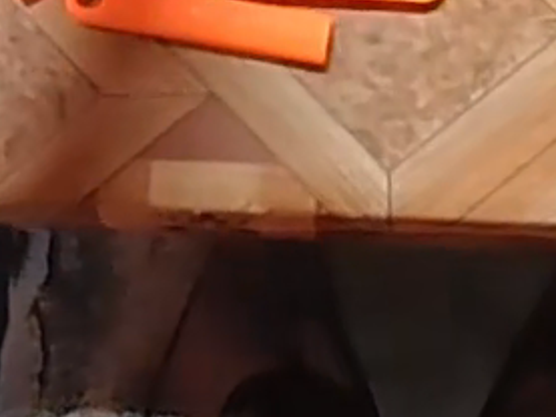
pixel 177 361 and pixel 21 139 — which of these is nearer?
pixel 21 139

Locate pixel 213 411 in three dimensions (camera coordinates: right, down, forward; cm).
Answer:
(-2.7, 8.6, 49.2)

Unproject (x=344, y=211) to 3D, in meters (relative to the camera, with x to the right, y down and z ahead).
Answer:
(0.019, 0.001, 0.335)

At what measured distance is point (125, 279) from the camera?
0.488 meters

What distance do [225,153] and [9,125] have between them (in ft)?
0.212

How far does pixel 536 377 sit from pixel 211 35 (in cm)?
26.7

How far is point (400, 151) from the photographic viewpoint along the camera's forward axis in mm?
335

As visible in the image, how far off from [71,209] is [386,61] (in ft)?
0.333

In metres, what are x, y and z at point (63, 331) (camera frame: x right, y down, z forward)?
(-0.091, 0.052, 0.495)

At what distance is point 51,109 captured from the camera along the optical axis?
0.344 m

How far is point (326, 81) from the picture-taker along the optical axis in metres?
0.339

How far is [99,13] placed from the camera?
0.340 meters

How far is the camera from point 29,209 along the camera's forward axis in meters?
0.346

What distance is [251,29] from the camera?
13.23 inches

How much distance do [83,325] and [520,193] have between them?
0.225 m

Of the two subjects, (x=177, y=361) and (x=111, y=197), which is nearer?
(x=111, y=197)

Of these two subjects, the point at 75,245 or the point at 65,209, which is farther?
the point at 75,245

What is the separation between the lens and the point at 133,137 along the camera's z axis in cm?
34.2

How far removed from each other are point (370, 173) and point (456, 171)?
2.5 centimetres

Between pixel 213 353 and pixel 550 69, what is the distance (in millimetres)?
217

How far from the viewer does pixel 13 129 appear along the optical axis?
0.345m
